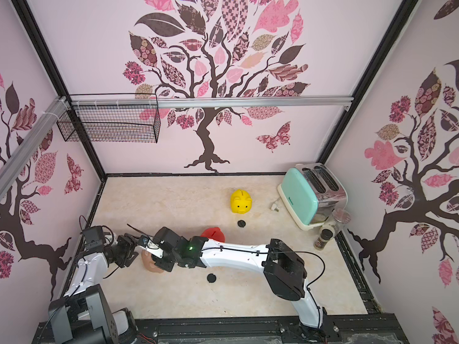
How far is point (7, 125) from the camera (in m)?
0.654
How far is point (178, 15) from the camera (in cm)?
73.0
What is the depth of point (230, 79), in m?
0.900
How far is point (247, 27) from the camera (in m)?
0.762
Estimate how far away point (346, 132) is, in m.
1.043
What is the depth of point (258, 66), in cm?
85.7
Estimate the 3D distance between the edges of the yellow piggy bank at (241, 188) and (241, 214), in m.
0.116
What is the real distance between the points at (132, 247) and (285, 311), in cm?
59.3
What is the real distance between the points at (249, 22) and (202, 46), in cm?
17.3
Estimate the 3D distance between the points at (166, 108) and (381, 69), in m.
0.844
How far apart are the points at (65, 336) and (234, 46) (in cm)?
96.0
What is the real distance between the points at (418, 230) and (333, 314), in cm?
39.0
